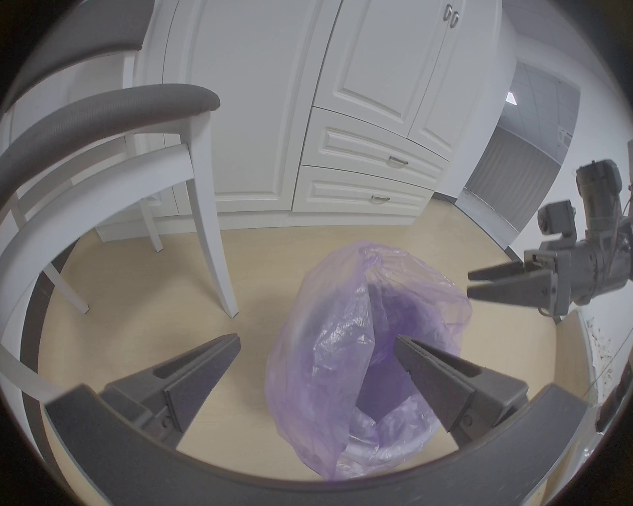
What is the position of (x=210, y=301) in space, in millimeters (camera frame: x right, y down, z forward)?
(-281, 126, 400)

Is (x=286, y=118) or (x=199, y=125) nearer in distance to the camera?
(x=199, y=125)

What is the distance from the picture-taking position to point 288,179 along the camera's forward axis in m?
0.538

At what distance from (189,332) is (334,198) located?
2.112 feet

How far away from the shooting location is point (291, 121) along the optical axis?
40.3 cm

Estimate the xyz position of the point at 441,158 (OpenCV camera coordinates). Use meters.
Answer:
(0.613, -0.468, 0.653)

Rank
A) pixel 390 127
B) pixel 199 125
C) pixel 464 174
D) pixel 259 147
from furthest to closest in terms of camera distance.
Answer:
pixel 464 174, pixel 390 127, pixel 259 147, pixel 199 125

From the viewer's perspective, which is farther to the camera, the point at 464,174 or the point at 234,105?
the point at 464,174

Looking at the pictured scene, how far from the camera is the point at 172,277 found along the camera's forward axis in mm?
411

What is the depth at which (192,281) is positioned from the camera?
424 mm

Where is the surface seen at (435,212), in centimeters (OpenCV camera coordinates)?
(112.3, -38.7, 139.1)

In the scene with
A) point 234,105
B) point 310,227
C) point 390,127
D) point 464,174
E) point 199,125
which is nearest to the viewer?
point 199,125

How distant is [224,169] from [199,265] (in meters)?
0.302

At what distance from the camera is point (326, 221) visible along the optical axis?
752mm

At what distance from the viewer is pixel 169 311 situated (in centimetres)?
34.3

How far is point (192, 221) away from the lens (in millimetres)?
521

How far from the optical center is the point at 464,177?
166.6 cm

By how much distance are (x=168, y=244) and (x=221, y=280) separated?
16.08 inches

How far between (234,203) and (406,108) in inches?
27.50

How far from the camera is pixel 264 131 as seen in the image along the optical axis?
15.80 inches

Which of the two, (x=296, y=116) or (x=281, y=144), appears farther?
(x=281, y=144)

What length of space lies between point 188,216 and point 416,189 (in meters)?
1.009

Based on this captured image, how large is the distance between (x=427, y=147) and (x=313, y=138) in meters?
0.529
